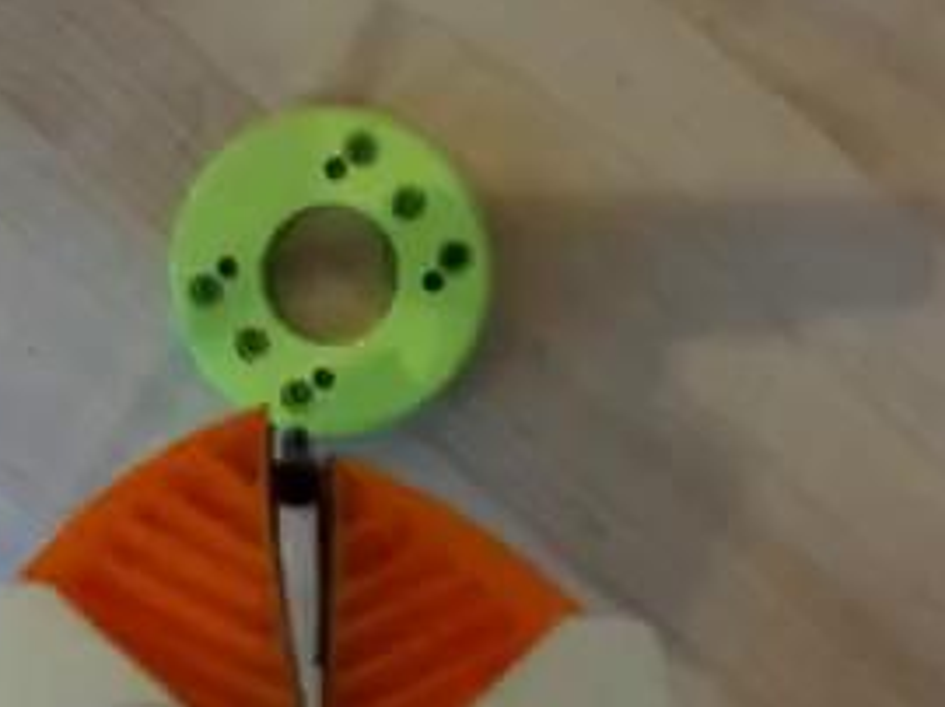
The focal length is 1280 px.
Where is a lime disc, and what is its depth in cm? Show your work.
Position in the image: (334, 271)
Edges: (329, 110), (329, 432)
Apparent size = 432 − 110 = 322 px
Actual size ≈ 8.8 cm
Depth = focal length × actual size ÷ apparent size = 1280 × 8.8 ÷ 322 = 35.0 cm
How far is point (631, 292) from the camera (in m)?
0.366
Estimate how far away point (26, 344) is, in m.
0.379
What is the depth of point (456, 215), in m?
0.346
